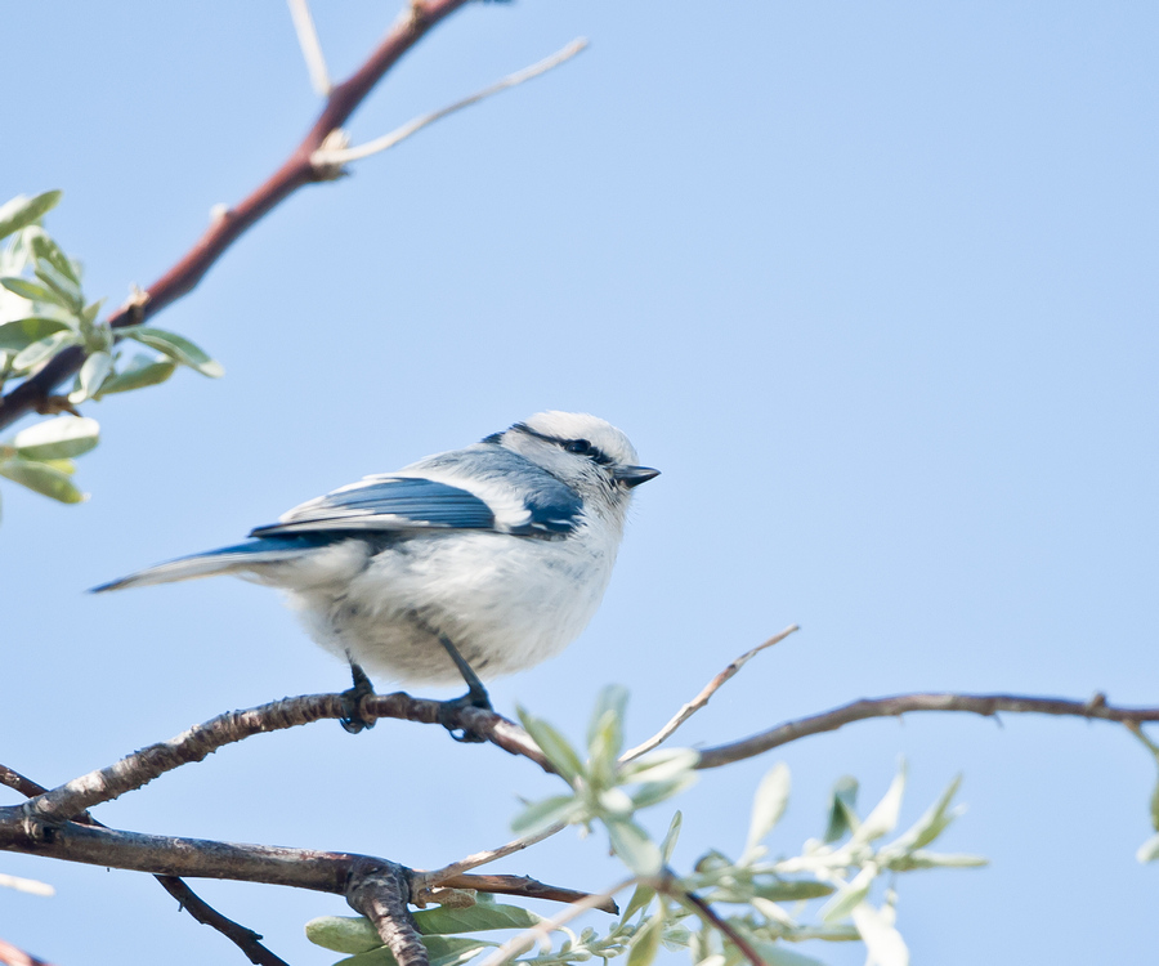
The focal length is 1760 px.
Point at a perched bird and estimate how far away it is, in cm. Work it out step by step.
Pixel: (448, 555)
Edge pixels: (97, 590), (657, 474)
Apparent size = √((657 - 97)² + (590 - 474)²) = 572 px
True size ≈ 12.3 cm
Distance from the camera = focal length · true size / apparent size = 1760 · 12.3 / 572 = 37.8 cm
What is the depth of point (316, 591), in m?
0.38
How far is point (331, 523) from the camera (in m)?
0.36
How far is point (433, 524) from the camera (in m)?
0.38
